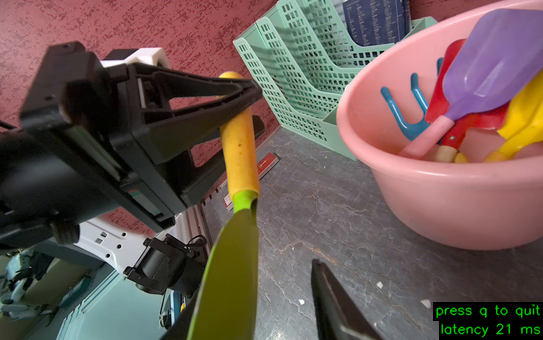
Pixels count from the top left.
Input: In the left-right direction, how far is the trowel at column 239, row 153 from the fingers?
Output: Left by 1.8 centimeters.
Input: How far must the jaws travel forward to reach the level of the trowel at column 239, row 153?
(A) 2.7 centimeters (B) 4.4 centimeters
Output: B
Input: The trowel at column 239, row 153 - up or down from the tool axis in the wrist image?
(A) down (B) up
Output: B
